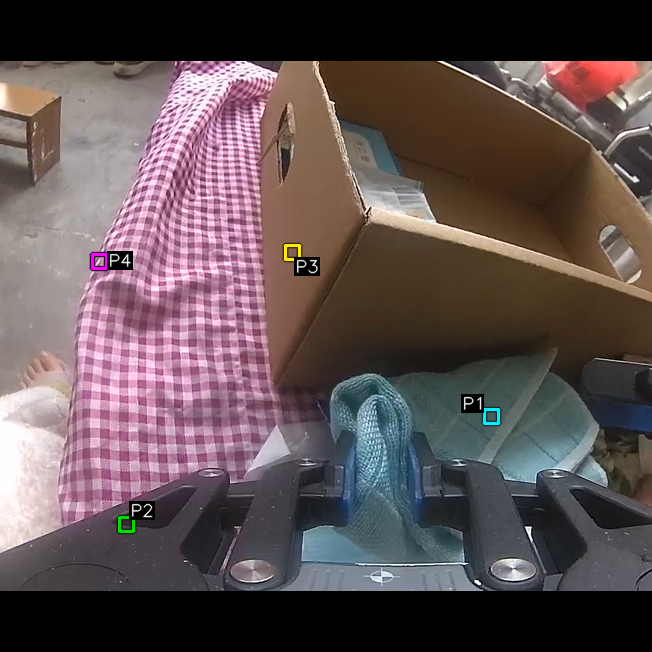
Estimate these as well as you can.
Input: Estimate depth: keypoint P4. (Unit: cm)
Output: About 22.1 centimetres from the camera.
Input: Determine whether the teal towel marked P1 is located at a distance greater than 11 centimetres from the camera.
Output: yes
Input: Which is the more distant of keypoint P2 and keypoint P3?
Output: Keypoint P3 lies farther out.
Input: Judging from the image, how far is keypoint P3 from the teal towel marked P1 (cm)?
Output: It comes to 11.9 centimetres.
